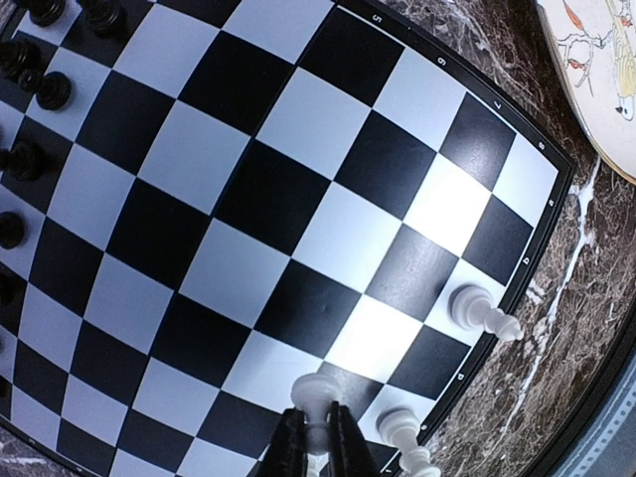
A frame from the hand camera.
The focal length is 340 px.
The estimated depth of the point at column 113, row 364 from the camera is 121 mm.
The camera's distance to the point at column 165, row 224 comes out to 116 mm.
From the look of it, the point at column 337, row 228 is 125 mm from the camera.
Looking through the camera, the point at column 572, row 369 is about 179 mm away.
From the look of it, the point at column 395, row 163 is 124 mm from the camera.
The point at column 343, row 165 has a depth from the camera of 122 mm.
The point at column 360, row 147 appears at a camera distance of 122 mm.
